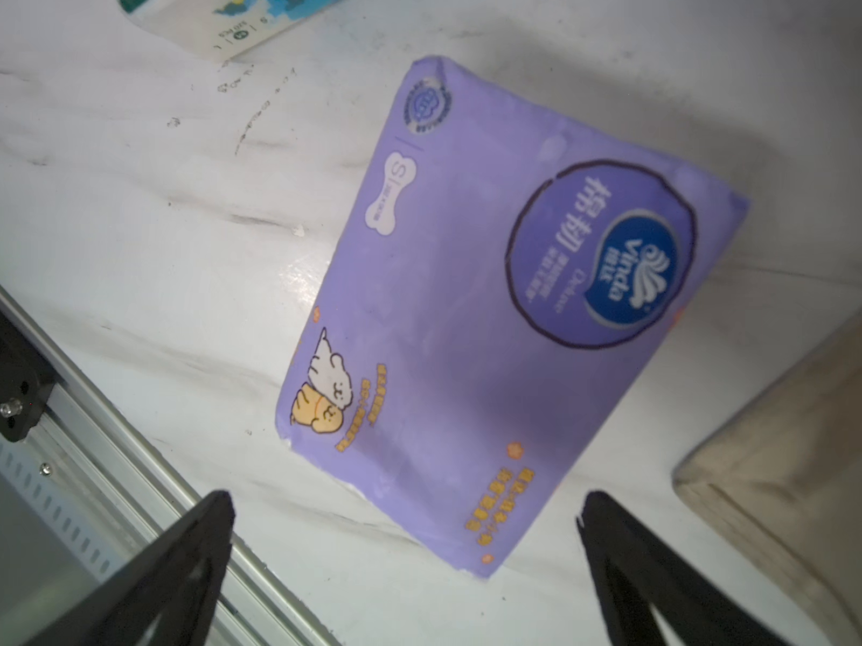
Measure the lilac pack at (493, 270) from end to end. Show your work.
True span ~ 12.7 cm
Edges: (352, 484), (588, 127)
Apparent span = sqrt((588 - 352)**2 + (484 - 127)**2) = 428 px
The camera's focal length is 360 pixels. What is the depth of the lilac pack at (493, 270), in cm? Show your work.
Depth = focal length * true span / apparent span = 360 * 12.7 / 428 = 10.7 cm
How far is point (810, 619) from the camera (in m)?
0.152
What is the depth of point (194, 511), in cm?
8.6
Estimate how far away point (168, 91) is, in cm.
18.6
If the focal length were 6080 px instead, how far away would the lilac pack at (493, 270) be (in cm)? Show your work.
Depth = focal length * true span / apparent span = 6080 * 12.7 / 428 = 180.4 cm
